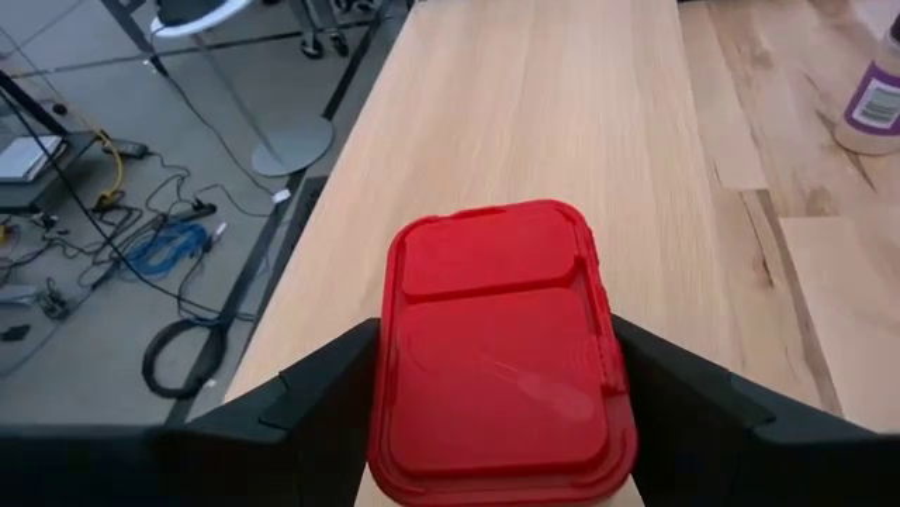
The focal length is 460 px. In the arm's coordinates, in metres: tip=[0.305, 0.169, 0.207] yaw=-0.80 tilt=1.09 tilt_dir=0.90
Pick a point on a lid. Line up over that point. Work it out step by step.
Lid: at (504, 423)
Spot straight below the gripper: (496, 337)
Error right in the picture ≈ 0.003 m
Error up in the picture ≈ -0.028 m
Picture right, in the arm's axes = (cos(yaw), sin(yaw)) = (cos(-0.80), sin(-0.80)) = (0.697, -0.717)
Picture up, in the arm's axes = (-sin(yaw), cos(yaw)) = (0.717, 0.697)
Move = error right × picture right + error up × picture up = 0.003 × (0.697, -0.717) + (-0.028) × (0.717, 0.697) = (-0.018, -0.022) m
Goal = tip + move = (0.305, 0.169) + (-0.018, -0.022) = (0.287, 0.147) m
Distance to move = √((-0.018)² + (-0.022)²) = 0.028 m
Lined up to begin with (within 0.02 m)? 0.028 ≥ 0.02, so no
